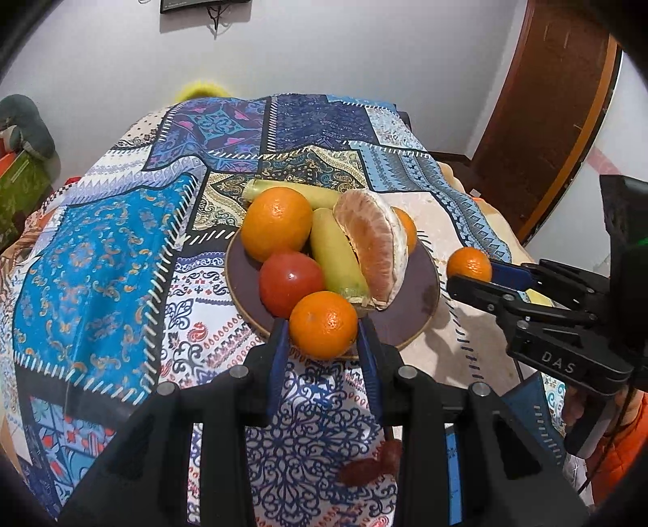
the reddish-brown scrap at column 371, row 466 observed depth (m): 0.119
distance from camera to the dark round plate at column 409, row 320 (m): 0.189
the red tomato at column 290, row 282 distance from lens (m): 0.162
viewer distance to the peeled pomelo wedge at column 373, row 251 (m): 0.196
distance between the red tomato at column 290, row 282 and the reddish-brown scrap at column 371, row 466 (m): 0.138
